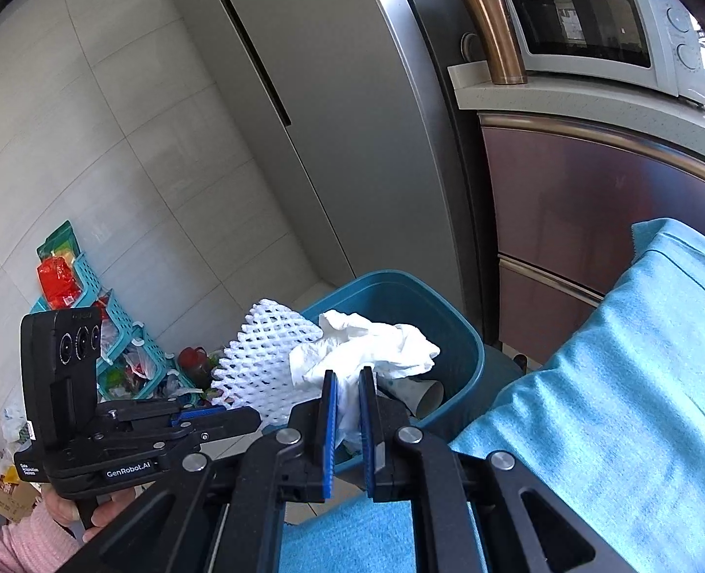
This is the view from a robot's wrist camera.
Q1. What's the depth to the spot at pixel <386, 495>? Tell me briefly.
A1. It's roughly 2.5 in from the lens.

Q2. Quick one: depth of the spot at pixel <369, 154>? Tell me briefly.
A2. It's roughly 24.2 in from the lens.

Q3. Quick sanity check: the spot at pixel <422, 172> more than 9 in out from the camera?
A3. yes

